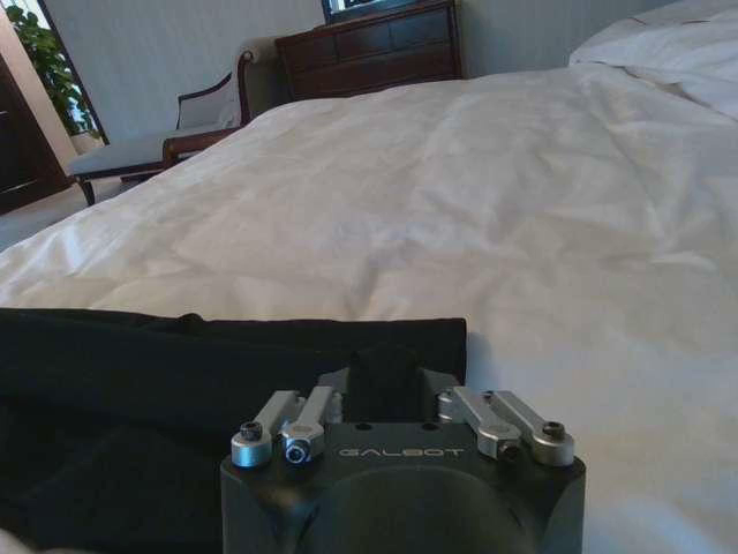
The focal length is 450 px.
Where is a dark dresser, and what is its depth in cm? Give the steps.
Position in the image: (406, 45)
Endpoints: (284, 64), (457, 36)
Size in the image = sqrt((457 - 284)^2 + (64 - 36)^2) = 175 px
Real size ≈ 111.6 cm
Depth = focal length * real size / size in the image = 450 * 111.6 / 175 = 287.0 cm
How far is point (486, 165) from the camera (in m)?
0.596
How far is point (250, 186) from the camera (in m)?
0.725
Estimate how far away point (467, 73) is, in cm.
313.5
